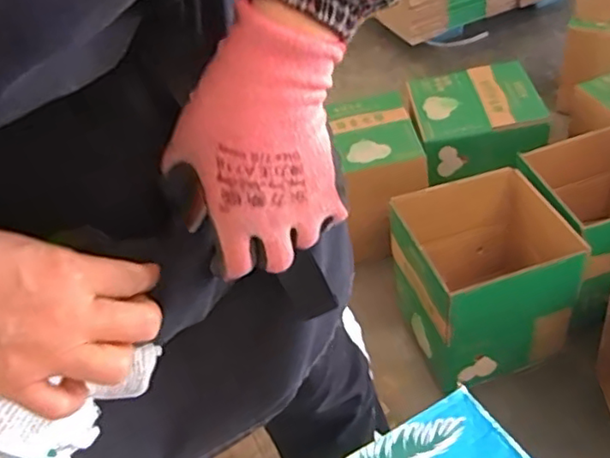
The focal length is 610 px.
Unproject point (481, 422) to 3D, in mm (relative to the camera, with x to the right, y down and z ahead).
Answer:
(154, 169, 510)

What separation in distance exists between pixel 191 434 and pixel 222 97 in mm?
289

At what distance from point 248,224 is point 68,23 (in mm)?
155

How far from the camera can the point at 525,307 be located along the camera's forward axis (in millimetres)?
1099

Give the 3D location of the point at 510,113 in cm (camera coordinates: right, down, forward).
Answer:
(46.4, -26.2, 134.4)

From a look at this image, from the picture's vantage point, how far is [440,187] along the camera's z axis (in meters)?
1.33

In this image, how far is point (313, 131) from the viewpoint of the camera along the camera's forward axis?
13.62 inches

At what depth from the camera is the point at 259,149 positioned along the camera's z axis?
33.4 cm

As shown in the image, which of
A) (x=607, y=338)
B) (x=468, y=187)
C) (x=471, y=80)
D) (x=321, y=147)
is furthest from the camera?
(x=471, y=80)

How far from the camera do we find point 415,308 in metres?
1.19

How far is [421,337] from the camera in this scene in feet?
3.86

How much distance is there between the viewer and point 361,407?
71.8 centimetres

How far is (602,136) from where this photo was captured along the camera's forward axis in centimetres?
129.0

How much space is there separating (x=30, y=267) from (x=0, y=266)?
12 millimetres

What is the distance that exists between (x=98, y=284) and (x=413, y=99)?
1.22 meters

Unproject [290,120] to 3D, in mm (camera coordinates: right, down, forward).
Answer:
(-6, -57, 335)

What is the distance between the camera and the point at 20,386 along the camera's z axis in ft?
1.08

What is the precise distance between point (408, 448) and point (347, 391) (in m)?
0.18

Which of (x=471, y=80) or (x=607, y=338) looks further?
(x=471, y=80)

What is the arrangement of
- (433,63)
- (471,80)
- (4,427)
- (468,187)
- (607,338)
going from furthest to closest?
(433,63) > (471,80) > (468,187) > (607,338) > (4,427)

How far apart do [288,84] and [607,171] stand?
1.19 meters

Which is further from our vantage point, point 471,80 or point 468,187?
point 471,80

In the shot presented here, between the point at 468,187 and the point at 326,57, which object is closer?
the point at 326,57
